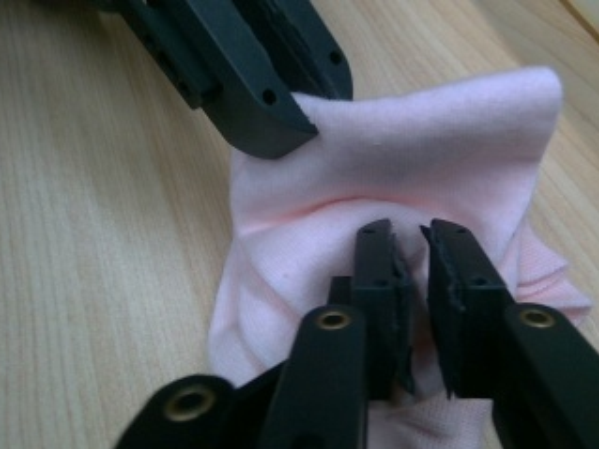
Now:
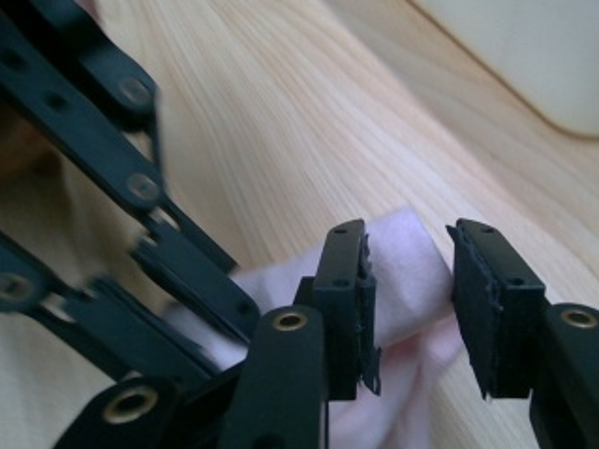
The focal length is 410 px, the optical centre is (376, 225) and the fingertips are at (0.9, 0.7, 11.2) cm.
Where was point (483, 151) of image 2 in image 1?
[572, 109]
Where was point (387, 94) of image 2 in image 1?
[474, 33]
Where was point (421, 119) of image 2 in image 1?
[508, 63]
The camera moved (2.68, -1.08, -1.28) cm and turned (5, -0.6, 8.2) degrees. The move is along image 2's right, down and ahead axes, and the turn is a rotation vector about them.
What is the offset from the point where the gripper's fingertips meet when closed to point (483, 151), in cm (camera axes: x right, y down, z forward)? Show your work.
In image 1: (572, 109)
Lens distortion: small
With the camera's turn undone = (572, 109) rotated by (-5, 0.6, -8.2) degrees = (557, 120)
Parallax in x = 557 - 483 = 74 px
Pixels from centre = 557 - 376 = 181 px
Depth = (focal length * move right - pixels from centre * move ahead) / parallax = (410 * 2.68 - 181 * (-1.28)) / 74 = (1098.8 - (-231.68)) / 74 = 1330.48 / 74 = 18.0 cm
Right of the camera = (x - centre x) * depth / focal length = (483 - 376) * 18.0 / 410 = 4.7 cm
Down from the camera = (y - centre y) * depth / focal length = (151 - 225) * 18.0 / 410 = -3.2 cm
Offset = (right, down, depth) - fingertips = (4.7, -3.2, 18.0) - (0.9, 0.7, 11.2) = (3.8, -3.9, 6.8) cm
Is that point where the fingertips would close? no
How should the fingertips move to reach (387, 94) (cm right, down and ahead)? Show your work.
In image 1: (474, 33)
Lens distortion: small
With the camera's turn undone = (474, 33) rotated by (-5, 0.6, -8.2) degrees = (450, 63)
Parallax in x = 450 - 387 = 63 px
Pixels from centre = 450 - 376 = 74 px
Depth = (focal length * move right - pixels from centre * move ahead) / parallax = (410 * 2.68 - 74 * (-1.28)) / 63 = (1098.8 - (-94.72)) / 63 = 1193.52 / 63 = 18.9 cm
Right of the camera = (x - centre x) * depth / focal length = (387 - 376) * 18.9 / 410 = 0.5 cm
Down from the camera = (y - centre y) * depth / focal length = (94 - 225) * 18.9 / 410 = -6.0 cm
Offset = (right, down, depth) - fingertips = (0.5, -6.0, 18.9) - (0.9, 0.7, 11.2) = (-0.4, -6.7, 7.7) cm
Is that point where the fingertips would close? no
